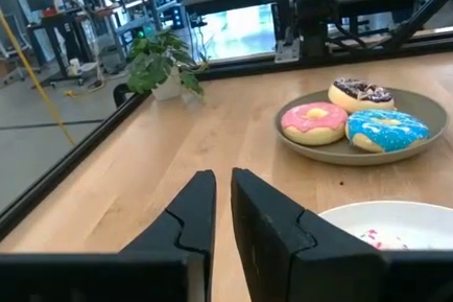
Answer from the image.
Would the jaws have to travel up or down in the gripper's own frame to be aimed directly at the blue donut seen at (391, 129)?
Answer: For pointing at the blue donut seen at (391, 129), the required vertical shift in the gripper's own frame is down.
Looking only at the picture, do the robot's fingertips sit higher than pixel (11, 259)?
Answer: Yes.
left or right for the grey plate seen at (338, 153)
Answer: From what I can see, right.
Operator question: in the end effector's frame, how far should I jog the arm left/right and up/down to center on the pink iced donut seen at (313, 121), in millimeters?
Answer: It's 147mm to the right and 93mm down in the gripper's frame.
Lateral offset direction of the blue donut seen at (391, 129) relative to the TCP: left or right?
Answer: For the blue donut seen at (391, 129), it's right.
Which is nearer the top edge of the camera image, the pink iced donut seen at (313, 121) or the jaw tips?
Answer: The pink iced donut seen at (313, 121) is nearer the top of the camera image than the jaw tips.
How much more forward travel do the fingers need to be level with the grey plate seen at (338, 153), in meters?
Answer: Approx. 0.262m.
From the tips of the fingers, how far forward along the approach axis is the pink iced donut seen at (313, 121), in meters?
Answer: That'd be 0.301m.
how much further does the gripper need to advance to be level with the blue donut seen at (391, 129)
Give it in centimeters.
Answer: Approx. 24.0cm.
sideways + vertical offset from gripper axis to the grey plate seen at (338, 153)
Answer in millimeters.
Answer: To line the gripper up with the grey plate seen at (338, 153) in its own frame, it should move 166mm to the right and 118mm down.
